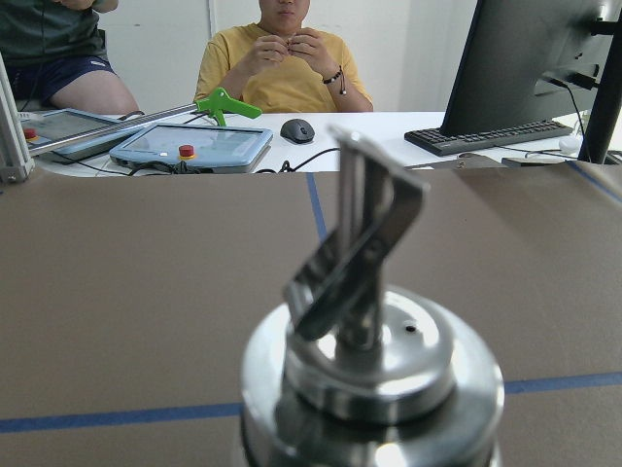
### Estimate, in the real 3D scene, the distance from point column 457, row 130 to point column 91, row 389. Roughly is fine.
61 centimeters

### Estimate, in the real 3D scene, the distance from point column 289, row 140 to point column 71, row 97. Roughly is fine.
76 centimeters

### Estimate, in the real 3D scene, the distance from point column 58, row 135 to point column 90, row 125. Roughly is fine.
9 centimeters

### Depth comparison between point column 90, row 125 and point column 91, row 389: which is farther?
Point column 90, row 125

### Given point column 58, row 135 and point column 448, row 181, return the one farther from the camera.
Point column 58, row 135

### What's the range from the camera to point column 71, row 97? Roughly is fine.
136 centimeters

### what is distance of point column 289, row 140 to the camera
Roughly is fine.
108 centimeters

